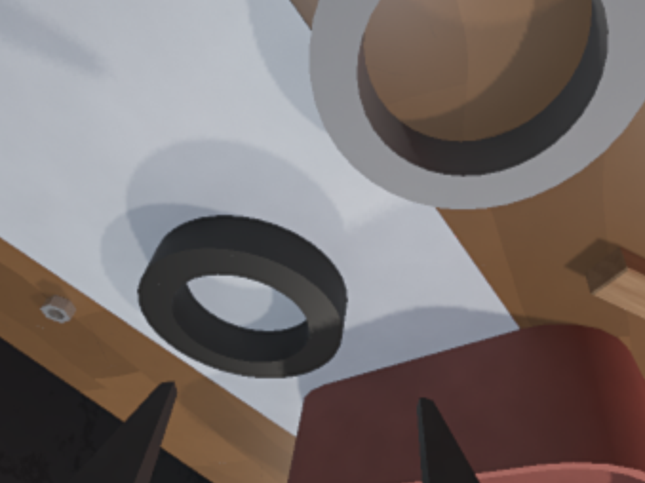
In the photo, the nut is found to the left of the gripper.
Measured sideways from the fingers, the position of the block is 147 millimeters to the right.
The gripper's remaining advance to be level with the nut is 133 millimeters.
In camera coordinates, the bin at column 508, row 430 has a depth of 253 millimeters.
